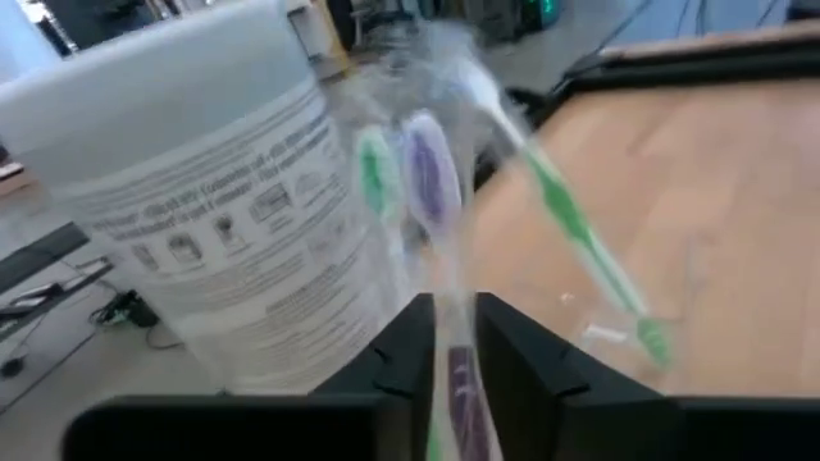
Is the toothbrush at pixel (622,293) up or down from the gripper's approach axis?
down

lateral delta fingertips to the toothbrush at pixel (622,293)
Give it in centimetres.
11.7 to the right

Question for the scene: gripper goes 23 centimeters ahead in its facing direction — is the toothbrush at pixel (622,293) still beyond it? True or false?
false

